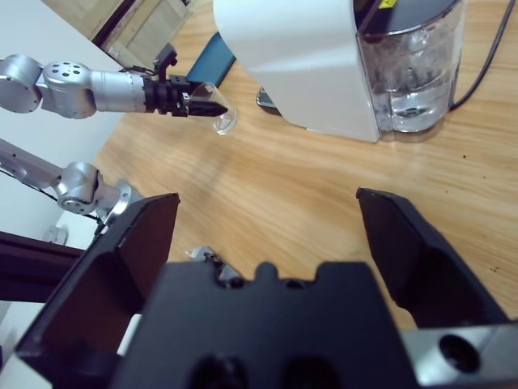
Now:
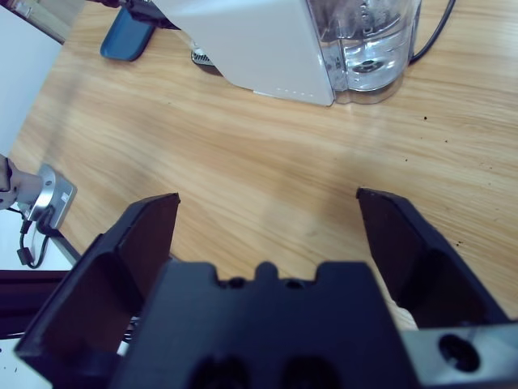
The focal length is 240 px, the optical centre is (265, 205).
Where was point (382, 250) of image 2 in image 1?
on the gripper
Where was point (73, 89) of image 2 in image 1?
[151, 120]
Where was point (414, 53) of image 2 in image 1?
[454, 101]
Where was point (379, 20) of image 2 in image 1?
[422, 79]
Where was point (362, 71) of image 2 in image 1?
[406, 116]
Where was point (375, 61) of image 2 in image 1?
[417, 109]
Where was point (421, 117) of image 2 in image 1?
[460, 156]
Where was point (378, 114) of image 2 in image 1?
[420, 151]
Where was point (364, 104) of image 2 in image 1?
[407, 142]
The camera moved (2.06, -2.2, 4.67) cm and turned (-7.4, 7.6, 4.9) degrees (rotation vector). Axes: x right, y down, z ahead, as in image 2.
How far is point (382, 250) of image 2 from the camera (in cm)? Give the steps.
Match in image 1: it moves with the camera, so can't triangulate
Depth by eye ≈ 9.8 cm
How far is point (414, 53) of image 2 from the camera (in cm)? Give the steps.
Match in image 1: (454, 101)
Lens distortion: small
Without the rotation = (454, 101) rotated by (7.4, -7.6, -4.9) degrees = (407, 59)
Shift in x = 407 - 414 = -7 px, too small to triangulate
Depth by eye ≈ 26.9 cm
